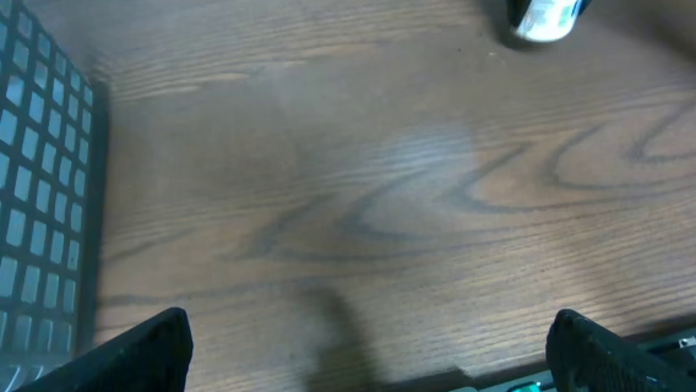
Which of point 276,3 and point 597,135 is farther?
point 276,3

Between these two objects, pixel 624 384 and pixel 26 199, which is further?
pixel 26 199

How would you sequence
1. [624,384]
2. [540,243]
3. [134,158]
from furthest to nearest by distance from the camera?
[134,158] → [540,243] → [624,384]

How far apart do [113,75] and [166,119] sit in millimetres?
107

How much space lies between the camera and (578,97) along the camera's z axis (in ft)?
1.42

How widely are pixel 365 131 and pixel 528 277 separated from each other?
0.22 meters

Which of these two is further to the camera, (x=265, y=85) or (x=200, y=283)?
(x=265, y=85)

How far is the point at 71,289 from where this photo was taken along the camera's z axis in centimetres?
34.4

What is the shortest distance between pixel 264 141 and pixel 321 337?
218mm

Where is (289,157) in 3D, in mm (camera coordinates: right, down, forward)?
(-62, -42, 435)

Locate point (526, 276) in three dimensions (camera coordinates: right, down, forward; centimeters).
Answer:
(16.7, 7.5, 36.4)

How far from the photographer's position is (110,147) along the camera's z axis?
460mm

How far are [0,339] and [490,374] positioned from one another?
1.172ft

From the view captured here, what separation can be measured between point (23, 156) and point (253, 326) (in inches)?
8.99

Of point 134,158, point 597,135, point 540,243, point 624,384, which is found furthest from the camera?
point 134,158

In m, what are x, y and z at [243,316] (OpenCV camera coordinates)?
(-0.096, 0.111, 0.373)

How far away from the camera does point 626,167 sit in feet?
1.30

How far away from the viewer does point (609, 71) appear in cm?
44.3

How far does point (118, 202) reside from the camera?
43.1 centimetres

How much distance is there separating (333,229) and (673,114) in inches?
15.35

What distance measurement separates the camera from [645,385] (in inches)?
2.39

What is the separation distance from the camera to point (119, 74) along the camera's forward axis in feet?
1.65

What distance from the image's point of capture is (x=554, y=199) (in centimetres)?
39.0
